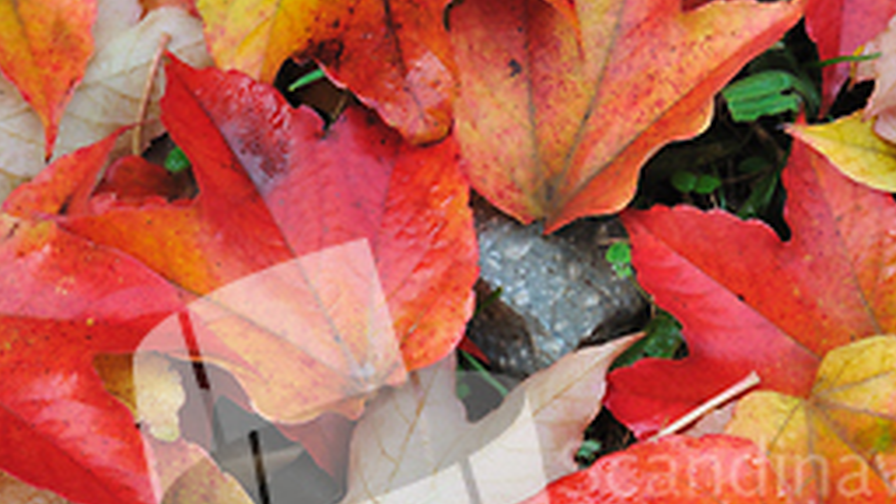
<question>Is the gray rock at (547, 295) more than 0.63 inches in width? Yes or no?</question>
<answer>Yes</answer>
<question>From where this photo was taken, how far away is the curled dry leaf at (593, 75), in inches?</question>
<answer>About 13.0 inches</answer>
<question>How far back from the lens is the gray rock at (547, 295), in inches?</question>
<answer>About 13.6 inches</answer>
